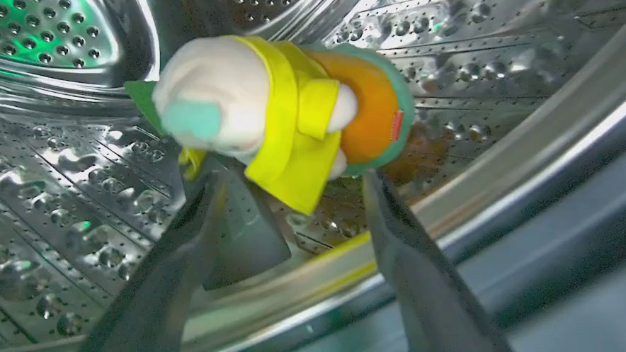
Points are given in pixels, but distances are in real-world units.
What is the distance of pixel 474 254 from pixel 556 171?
0.037 m

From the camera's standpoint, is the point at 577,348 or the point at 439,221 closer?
the point at 577,348

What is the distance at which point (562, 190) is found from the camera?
110mm

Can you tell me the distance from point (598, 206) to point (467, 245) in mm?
39

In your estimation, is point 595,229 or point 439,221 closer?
point 595,229

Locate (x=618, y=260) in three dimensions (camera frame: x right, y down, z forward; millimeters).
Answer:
(84, 23, 95)

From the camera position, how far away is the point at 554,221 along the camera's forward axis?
10.7 centimetres

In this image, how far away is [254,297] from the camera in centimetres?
13.1

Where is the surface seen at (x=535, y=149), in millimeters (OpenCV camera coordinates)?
(75, -9, 117)

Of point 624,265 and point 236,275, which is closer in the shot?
point 624,265

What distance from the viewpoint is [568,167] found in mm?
109

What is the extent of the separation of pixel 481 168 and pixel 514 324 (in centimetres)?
5.5

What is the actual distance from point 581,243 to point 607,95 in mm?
47

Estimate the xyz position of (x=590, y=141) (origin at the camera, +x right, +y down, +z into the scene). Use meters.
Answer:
(0.085, -0.011, 0.106)

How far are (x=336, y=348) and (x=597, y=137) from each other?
0.341 feet

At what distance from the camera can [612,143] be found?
103 millimetres

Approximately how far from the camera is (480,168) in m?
0.131

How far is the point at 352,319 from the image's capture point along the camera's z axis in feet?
0.388

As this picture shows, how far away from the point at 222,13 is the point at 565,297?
1.127 feet

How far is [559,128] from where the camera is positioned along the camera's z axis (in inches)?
4.51

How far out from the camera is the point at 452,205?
5.05 inches
